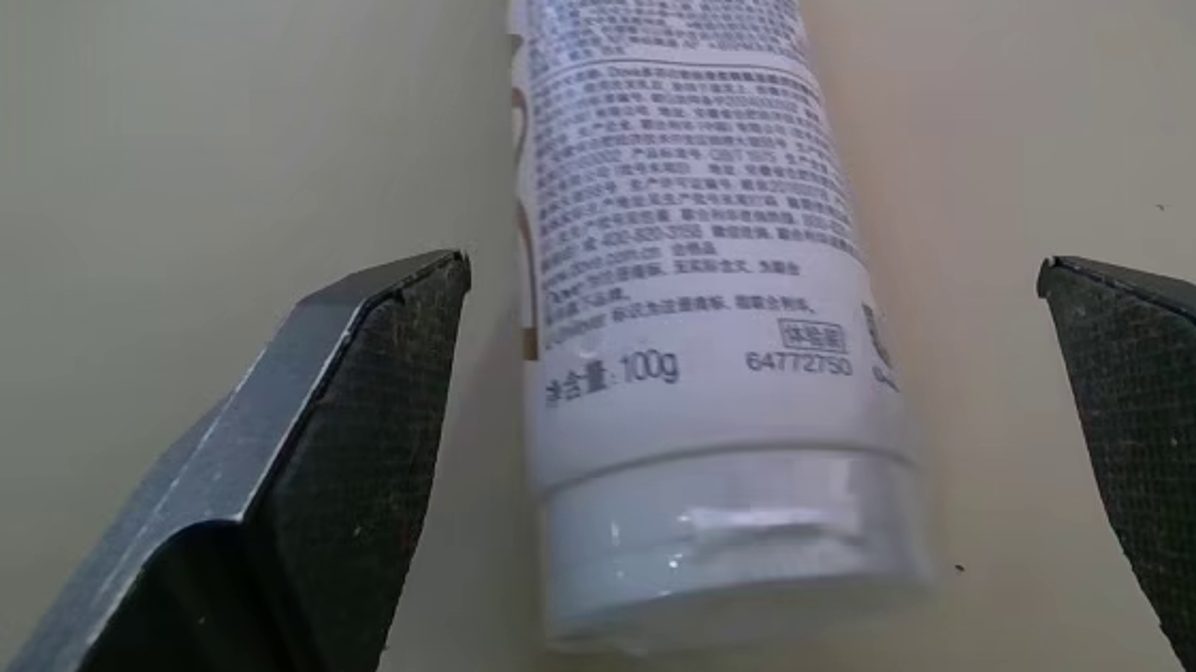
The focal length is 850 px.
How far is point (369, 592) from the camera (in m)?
0.069
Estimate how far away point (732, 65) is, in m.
0.120
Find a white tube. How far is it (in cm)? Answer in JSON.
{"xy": [679, 210], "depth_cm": 10.0}
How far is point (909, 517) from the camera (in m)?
0.086
